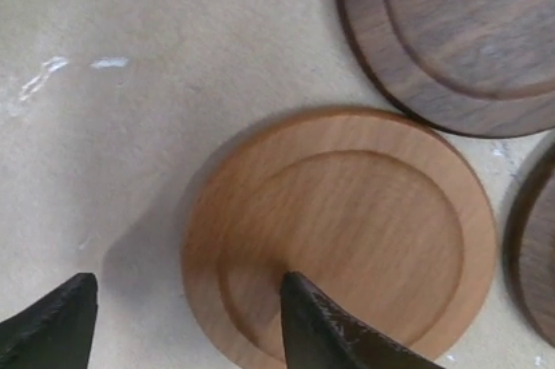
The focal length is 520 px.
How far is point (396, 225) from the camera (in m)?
0.145
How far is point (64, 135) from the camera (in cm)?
14.5
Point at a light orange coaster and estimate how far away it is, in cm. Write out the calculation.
Position in the image: (351, 198)
Edges: (183, 269), (491, 213)
Apparent size = √((491 − 183)² + (269 − 213)²) = 313 px
Real size ≈ 8.8 cm
Distance = focal length × real size ÷ apparent size = 520 × 8.8 ÷ 313 = 14.6 cm
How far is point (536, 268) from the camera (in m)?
0.149
